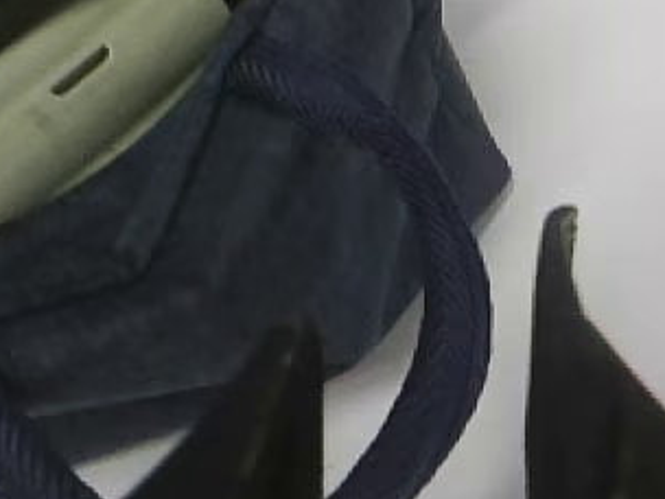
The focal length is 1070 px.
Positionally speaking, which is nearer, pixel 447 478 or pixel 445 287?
pixel 445 287

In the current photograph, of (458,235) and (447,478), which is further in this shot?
(447,478)

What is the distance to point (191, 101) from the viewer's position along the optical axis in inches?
10.43

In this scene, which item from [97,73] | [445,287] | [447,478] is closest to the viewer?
[445,287]

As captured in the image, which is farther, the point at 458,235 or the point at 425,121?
the point at 425,121

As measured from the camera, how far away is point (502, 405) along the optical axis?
371 mm

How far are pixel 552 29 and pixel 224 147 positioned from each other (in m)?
0.251

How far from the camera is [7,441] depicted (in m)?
0.218

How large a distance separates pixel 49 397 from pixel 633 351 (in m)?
0.217

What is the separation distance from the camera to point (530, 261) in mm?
401

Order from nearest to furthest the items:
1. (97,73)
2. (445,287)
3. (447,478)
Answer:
1. (445,287)
2. (97,73)
3. (447,478)

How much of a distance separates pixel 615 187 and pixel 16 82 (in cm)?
23.5

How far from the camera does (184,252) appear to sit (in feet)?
0.836

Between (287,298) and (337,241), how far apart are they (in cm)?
2.1

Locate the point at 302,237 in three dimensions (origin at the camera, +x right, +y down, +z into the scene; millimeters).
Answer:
(-7, -3, 270)

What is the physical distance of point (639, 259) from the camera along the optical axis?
398 millimetres

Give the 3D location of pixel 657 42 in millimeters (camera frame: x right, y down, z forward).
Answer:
(143, -91, 457)

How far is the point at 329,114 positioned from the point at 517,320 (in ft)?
0.545

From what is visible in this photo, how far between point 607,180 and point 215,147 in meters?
0.210

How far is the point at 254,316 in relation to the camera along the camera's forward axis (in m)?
0.265

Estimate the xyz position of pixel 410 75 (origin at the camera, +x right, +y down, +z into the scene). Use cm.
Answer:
(2.2, -5.0, 30.7)

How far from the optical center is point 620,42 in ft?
1.504

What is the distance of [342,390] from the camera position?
14.75 inches
